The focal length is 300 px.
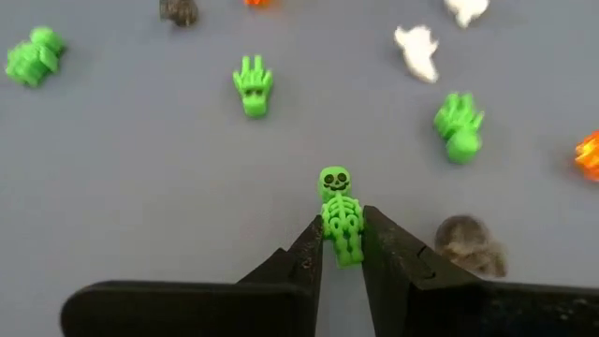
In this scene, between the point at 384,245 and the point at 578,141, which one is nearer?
the point at 384,245

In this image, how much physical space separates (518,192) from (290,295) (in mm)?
136

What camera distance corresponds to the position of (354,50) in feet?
0.58

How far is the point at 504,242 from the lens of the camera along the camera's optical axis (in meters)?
0.12

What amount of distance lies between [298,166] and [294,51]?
0.251ft

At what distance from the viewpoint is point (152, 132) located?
14.7cm

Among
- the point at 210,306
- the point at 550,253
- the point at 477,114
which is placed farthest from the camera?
the point at 477,114

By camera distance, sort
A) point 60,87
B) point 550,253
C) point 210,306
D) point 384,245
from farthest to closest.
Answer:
point 60,87
point 550,253
point 384,245
point 210,306

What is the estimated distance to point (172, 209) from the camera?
12.7 centimetres

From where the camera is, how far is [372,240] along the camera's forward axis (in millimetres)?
82

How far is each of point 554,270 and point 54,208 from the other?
20.4 centimetres

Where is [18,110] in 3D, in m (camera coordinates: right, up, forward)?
(-0.145, 0.031, 0.153)

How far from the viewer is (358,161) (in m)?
0.14

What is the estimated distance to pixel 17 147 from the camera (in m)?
0.14

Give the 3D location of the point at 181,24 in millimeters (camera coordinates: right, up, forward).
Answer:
(-74, 89, 183)

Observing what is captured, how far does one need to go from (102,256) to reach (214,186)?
0.165 feet

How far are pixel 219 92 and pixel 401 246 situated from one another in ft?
0.41

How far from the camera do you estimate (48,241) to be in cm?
12.0

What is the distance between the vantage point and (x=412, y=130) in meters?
0.15

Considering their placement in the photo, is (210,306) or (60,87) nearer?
(210,306)

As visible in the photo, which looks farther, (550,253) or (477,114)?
(477,114)

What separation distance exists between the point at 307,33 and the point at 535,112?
13.1 cm

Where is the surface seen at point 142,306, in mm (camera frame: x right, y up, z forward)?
(-19, -16, 35)
